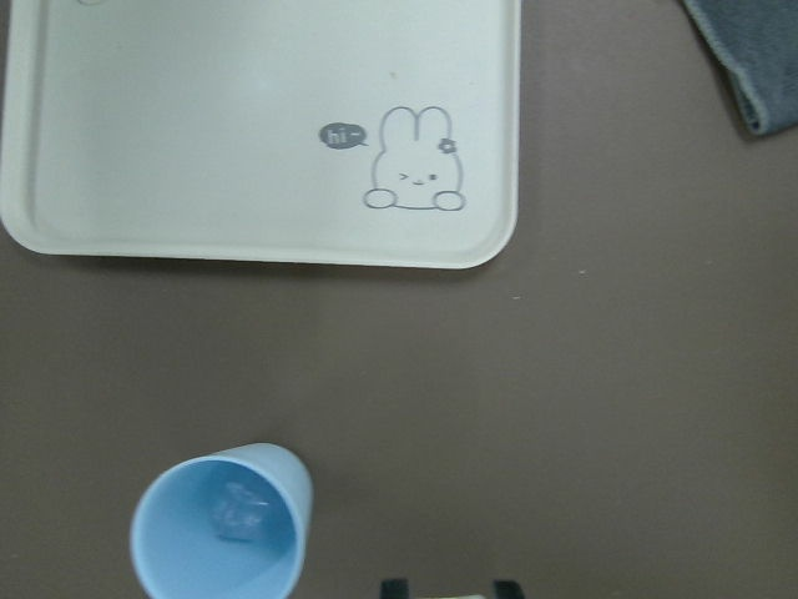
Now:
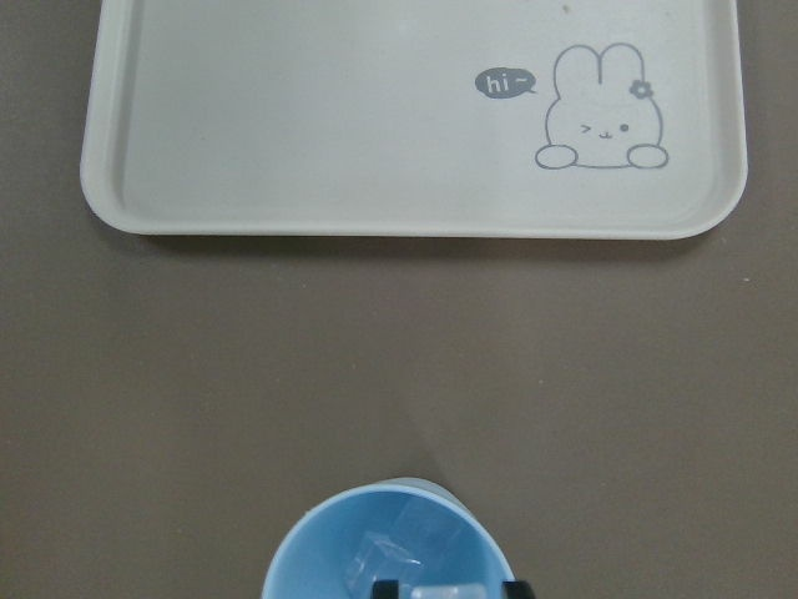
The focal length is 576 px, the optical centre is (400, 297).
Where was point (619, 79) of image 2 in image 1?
[431, 136]
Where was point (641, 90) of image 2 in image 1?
[447, 147]
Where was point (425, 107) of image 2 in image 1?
[280, 154]
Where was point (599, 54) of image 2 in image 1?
[416, 115]
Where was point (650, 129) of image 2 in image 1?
[452, 178]
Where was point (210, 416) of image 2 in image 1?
[111, 397]
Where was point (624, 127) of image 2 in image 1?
[432, 177]
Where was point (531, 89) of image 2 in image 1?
[363, 142]
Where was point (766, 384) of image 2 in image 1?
[522, 375]
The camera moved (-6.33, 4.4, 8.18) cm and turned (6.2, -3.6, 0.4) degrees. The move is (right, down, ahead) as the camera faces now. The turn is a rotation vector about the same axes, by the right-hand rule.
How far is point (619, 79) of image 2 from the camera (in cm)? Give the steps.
Same point in image 1: (431, 136)
Lens distortion: small
Corrected for the turn = (431, 136) rotated by (-6.2, 3.6, -0.4) degrees = (465, 201)
Parallax in x = 465 - 619 = -154 px
Pixels from centre = 465 - 400 = 65 px
Depth = (focal length · move right - pixels from centre · move ahead) / parallax = (576 · (-6.33) - 65 · 8.18) / (-154) = (-3646.08 - 531.7) / (-154) = -4177.78 / (-154) = 27.1 cm
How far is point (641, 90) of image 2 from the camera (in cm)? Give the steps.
Same point in image 1: (447, 147)
Lens distortion: small
Corrected for the turn = (447, 147) rotated by (-6.2, 3.6, -0.4) degrees = (481, 211)
Parallax in x = 481 - 641 = -160 px
Pixels from centre = 481 - 400 = 81 px
Depth = (focal length · move right - pixels from centre · move ahead) / parallax = (576 · (-6.33) - 81 · 8.18) / (-160) = (-3646.08 - 662.58) / (-160) = -4308.66 / (-160) = 26.9 cm
